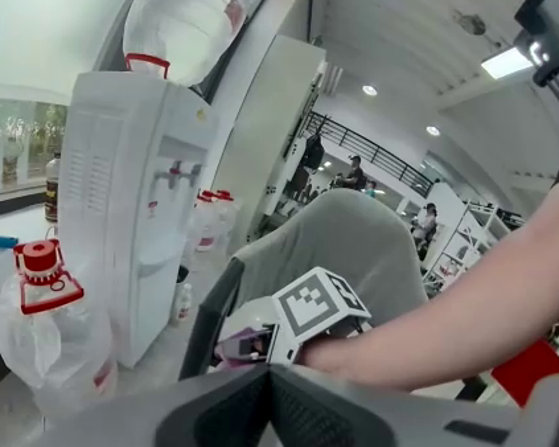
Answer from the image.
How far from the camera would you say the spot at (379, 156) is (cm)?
579.1 centimeters
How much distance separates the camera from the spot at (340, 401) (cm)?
5.6 centimeters
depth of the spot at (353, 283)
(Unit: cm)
45.8 centimeters
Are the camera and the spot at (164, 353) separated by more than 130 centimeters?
No
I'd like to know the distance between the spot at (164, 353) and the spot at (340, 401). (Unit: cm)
85.1 centimeters
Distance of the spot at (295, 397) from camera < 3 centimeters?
No
